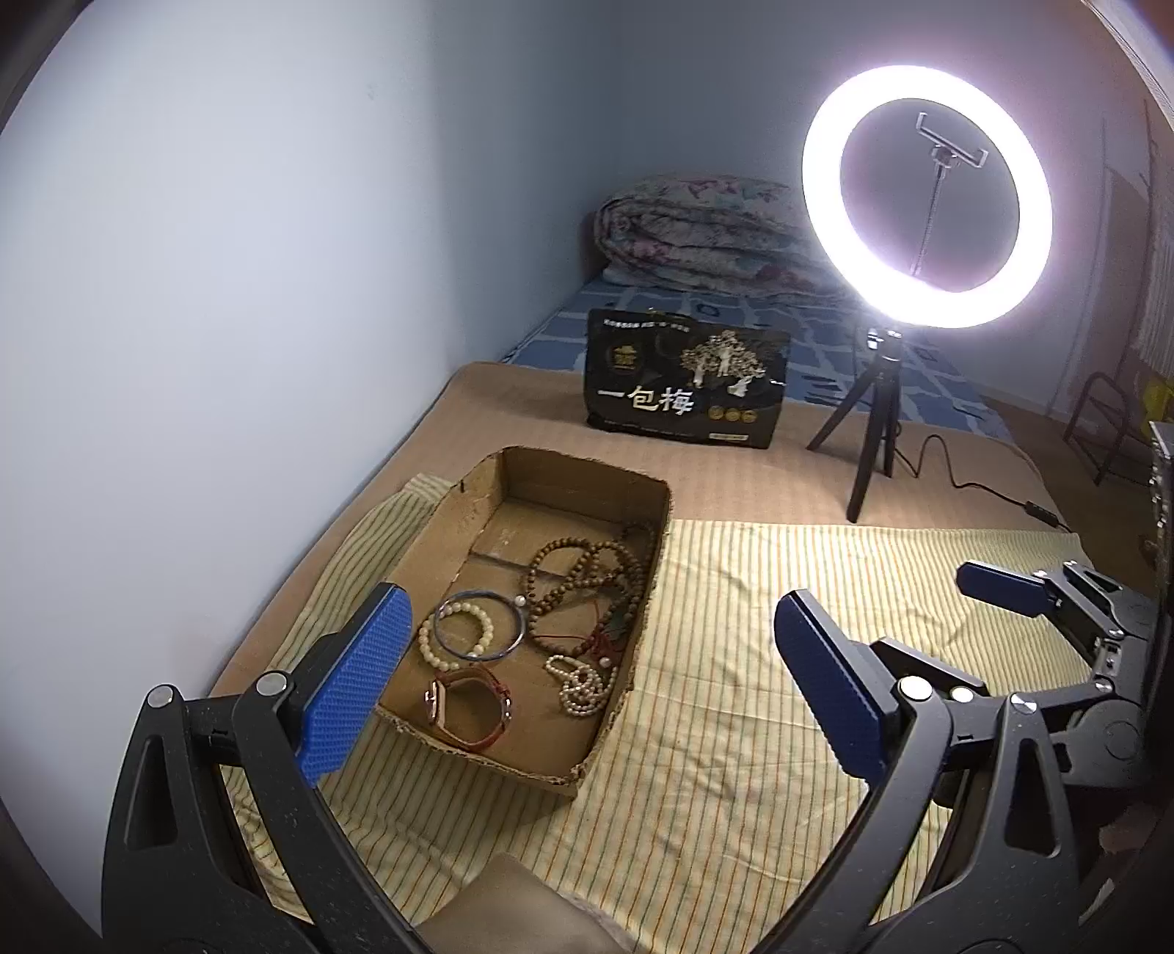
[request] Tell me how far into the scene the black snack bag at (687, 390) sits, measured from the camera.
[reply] approx. 511 mm
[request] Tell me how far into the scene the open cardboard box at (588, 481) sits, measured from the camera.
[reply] approx. 403 mm
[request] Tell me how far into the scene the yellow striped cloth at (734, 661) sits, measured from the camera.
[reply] approx. 304 mm
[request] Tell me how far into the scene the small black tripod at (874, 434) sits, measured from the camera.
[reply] approx. 406 mm
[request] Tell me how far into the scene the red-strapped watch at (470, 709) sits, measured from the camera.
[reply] approx. 268 mm
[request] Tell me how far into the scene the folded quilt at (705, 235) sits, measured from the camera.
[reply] approx. 1026 mm
